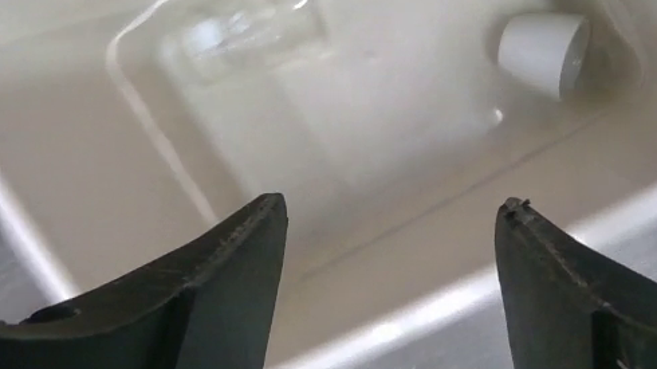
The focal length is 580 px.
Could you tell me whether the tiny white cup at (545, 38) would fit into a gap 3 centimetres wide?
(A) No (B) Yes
A
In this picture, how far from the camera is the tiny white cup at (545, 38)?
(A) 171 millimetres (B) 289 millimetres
B
